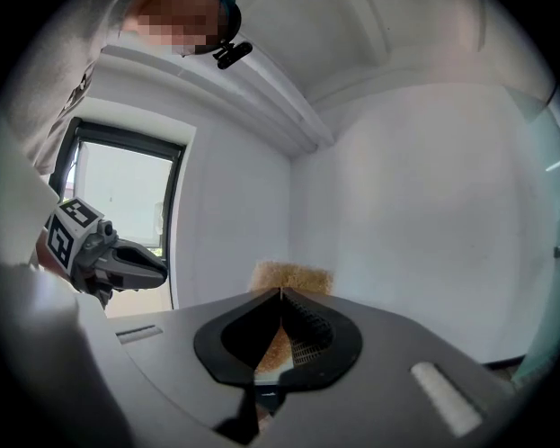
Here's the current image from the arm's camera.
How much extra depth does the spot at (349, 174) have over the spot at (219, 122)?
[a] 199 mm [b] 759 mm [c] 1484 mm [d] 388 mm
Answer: [a] 199 mm
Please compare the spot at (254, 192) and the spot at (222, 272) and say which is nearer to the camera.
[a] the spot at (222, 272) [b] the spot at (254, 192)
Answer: [a] the spot at (222, 272)
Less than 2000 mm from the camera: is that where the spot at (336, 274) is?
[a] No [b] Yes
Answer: [b] Yes
